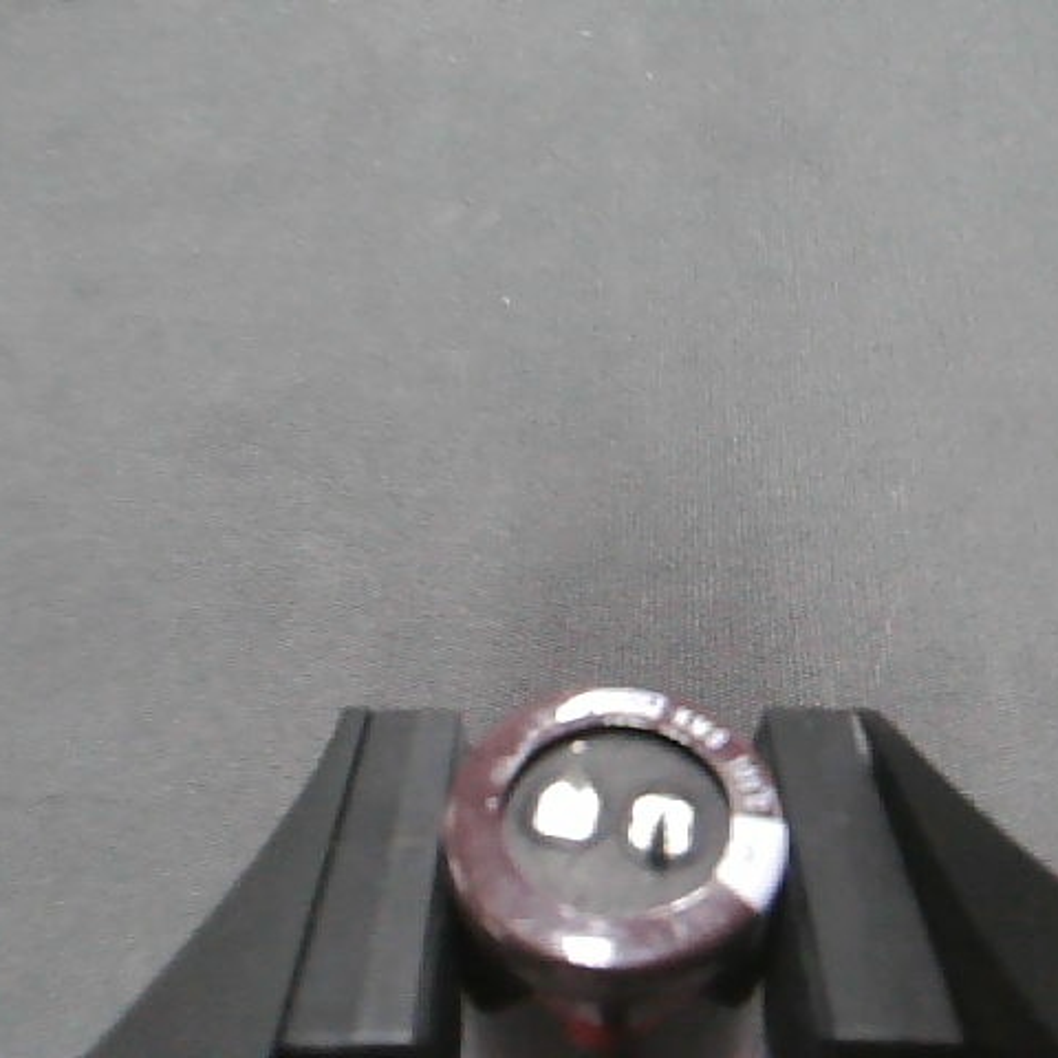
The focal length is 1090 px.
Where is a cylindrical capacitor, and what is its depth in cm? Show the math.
Location: (618, 832)
Edges: (450, 872), (781, 872)
Size in pixels = 781 - 450 = 331 px
Actual size ~ 2.6 cm
Depth = focal length * actual size / size in pixels = 1090 * 2.6 / 331 = 8.6 cm
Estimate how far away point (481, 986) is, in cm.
8.7
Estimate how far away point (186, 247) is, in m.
0.448
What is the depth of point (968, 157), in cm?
49.0
